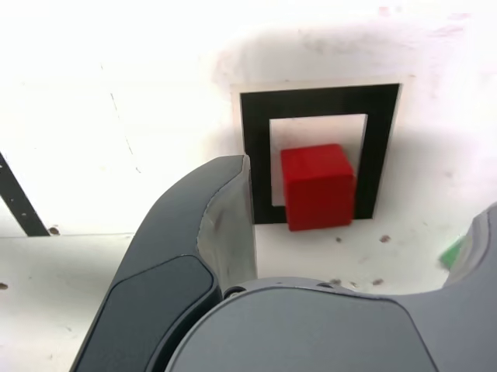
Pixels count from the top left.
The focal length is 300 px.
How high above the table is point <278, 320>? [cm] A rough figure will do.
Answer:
15 cm.
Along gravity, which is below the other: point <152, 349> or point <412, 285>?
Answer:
Point <412, 285>.
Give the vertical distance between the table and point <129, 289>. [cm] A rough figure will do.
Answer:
14 cm.
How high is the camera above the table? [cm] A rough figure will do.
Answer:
19 cm.
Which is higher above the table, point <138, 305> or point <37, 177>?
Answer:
Point <138, 305>.
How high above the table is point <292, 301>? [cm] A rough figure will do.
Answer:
15 cm.
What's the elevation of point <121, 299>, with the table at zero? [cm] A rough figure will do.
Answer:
14 cm.
